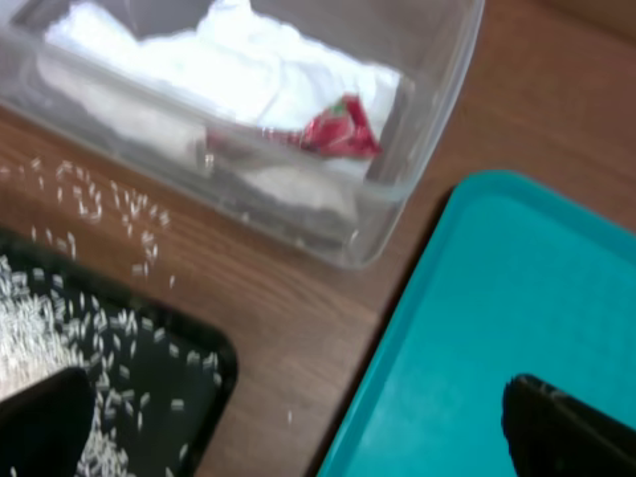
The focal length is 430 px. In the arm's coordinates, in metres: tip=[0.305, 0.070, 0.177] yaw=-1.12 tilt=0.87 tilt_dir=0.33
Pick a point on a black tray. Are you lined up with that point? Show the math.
Black tray: pixel (174, 429)
Spot straight below the gripper: (256, 412)
Gap right in the picture ≈ -0.048 m
Gap up in the picture ≈ -0.010 m
Picture right, in the arm's axes = (cos(yaw), sin(yaw)) = (cos(-1.12), sin(-1.12)) = (0.436, -0.900)
Picture up, in the arm's axes = (-sin(yaw), cos(yaw)) = (0.900, 0.436)
Move = gap right * picture right + gap up * picture up = -0.048 * (0.436, -0.900) + (-0.010) * (0.900, 0.436) = (-0.030, 0.039) m
New position = tip + move = (0.305, 0.070) + (-0.030, 0.039) = (0.275, 0.109) m
Distance to move = sqrt((-0.030)^2 + 0.039^2) = 0.049 m
Lined up (within 0.02 m)? 0.049 >= 0.02, so no
